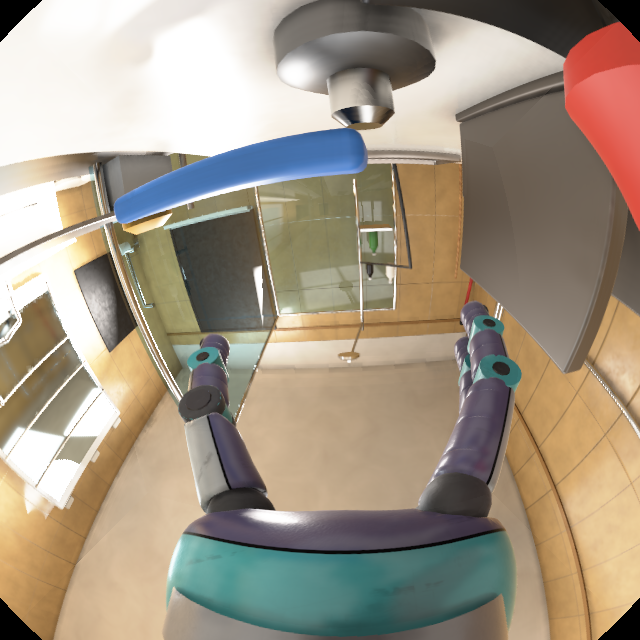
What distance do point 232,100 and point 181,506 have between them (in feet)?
7.222

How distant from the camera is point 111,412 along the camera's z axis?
5.170ft

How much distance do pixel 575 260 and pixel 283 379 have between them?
8.585 feet

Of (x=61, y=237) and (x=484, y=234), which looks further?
(x=61, y=237)

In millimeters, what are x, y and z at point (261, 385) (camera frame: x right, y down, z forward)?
(-600, 672, 2515)

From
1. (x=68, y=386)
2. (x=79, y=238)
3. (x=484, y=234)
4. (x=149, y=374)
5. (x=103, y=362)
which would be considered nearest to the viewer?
(x=484, y=234)

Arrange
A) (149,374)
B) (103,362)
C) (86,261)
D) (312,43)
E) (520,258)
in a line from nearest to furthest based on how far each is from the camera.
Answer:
(312,43), (520,258), (86,261), (103,362), (149,374)

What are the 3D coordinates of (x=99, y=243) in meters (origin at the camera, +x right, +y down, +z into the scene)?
(-1.955, -0.678, 1.594)

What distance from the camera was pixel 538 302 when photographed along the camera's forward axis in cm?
12.4

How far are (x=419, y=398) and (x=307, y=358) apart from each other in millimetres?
1187

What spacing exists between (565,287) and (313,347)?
2470 millimetres

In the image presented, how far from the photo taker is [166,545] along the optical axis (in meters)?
1.045

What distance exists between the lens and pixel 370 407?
6.973 feet

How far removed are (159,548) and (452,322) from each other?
3.163 metres

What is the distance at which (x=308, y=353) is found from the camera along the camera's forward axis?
2.584 m

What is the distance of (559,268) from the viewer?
100mm

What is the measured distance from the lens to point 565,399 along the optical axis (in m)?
0.890

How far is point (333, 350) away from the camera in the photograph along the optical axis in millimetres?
2541

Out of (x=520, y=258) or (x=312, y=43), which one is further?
(x=520, y=258)

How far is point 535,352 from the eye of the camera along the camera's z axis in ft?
3.979

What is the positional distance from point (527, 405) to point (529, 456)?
36.2cm

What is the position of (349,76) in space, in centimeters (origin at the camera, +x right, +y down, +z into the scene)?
(1.1, -9.5, 6.7)

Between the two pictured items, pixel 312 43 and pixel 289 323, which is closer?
pixel 312 43
